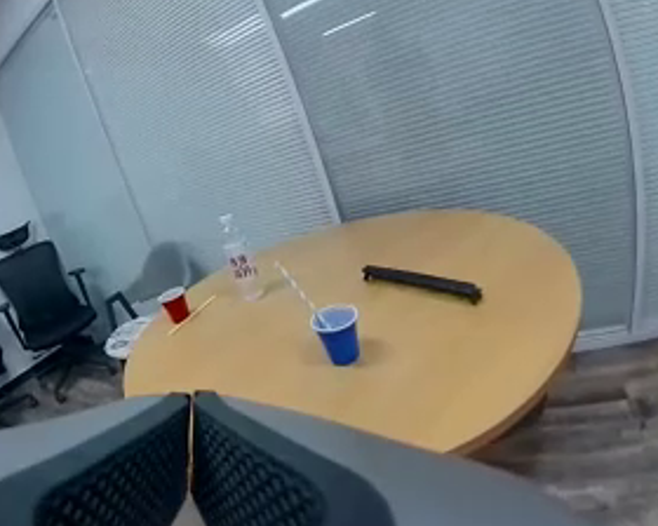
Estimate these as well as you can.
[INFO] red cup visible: Yep
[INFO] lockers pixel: Not in the image
